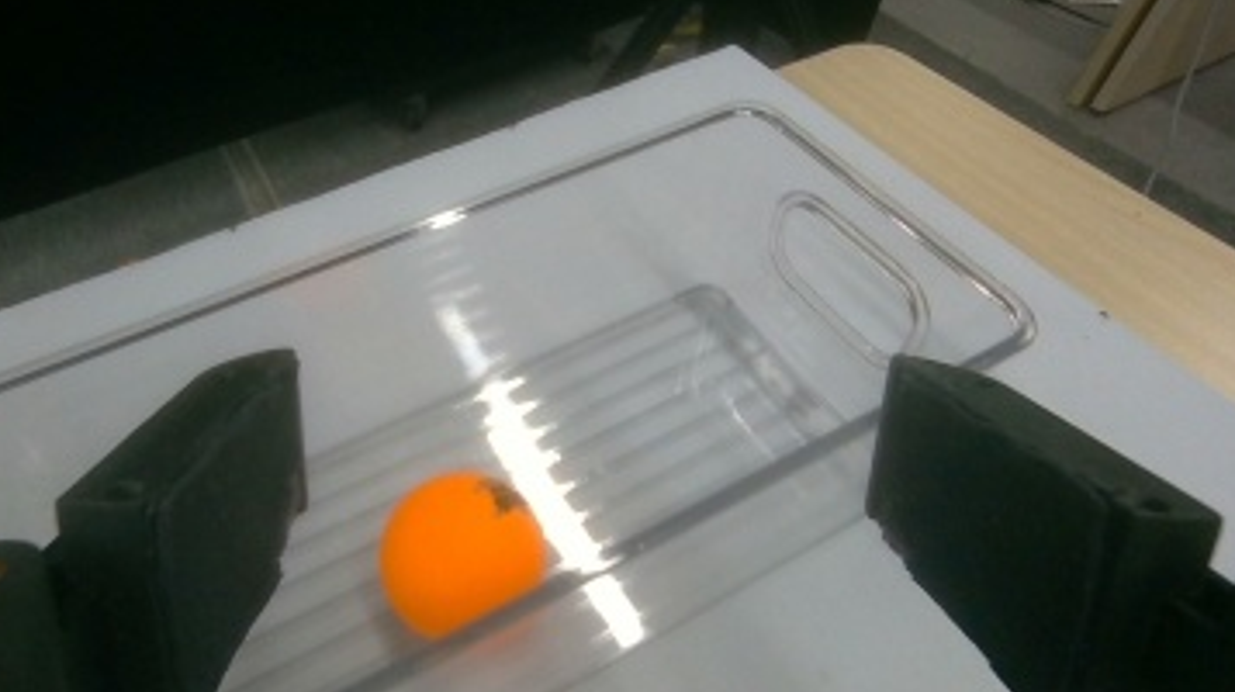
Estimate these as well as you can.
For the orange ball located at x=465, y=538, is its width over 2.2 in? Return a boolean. false
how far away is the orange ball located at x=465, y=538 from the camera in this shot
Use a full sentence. Measured from the camera, the orange ball located at x=465, y=538 is 0.172 m away.
